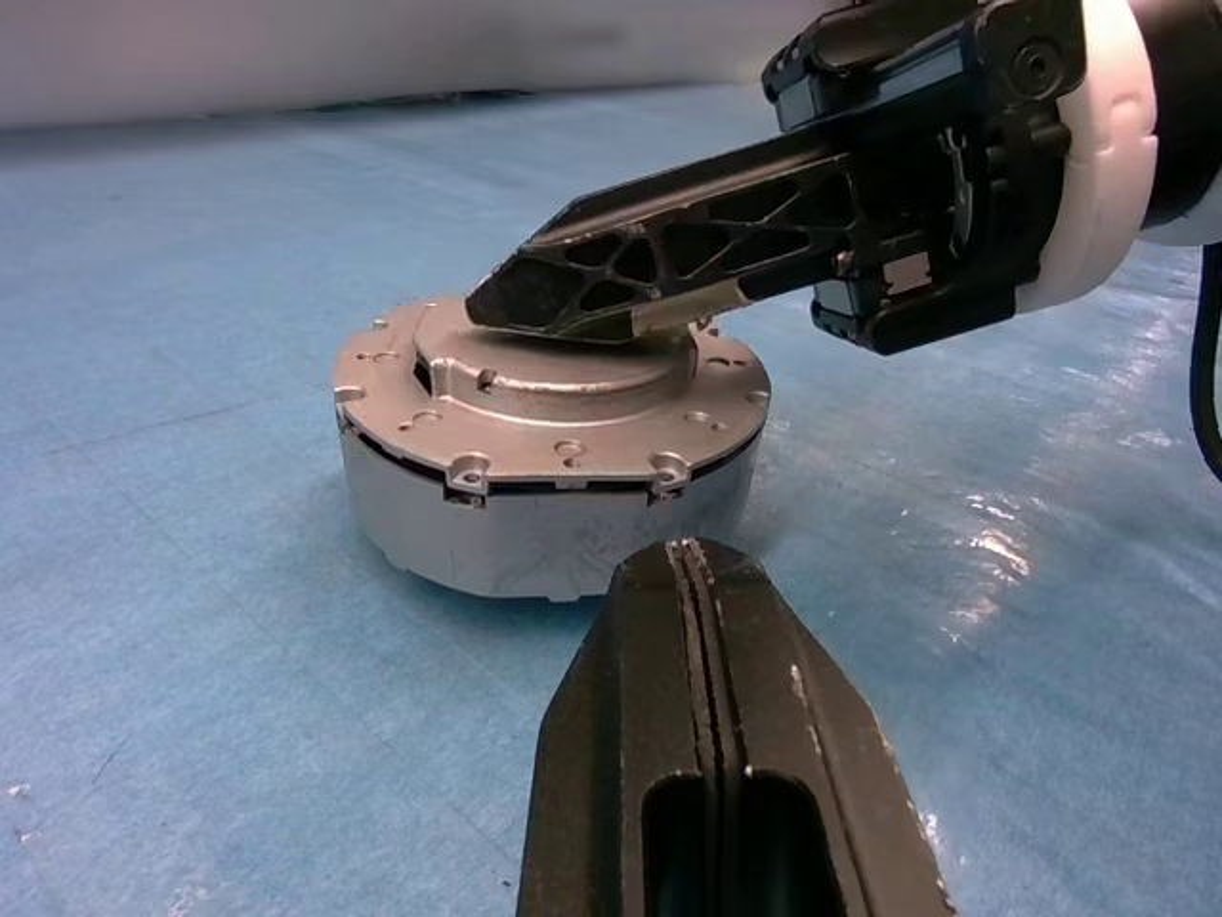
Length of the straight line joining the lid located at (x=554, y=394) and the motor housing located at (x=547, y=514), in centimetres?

2.2

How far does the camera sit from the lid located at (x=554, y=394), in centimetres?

13.7

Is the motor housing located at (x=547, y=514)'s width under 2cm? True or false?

false

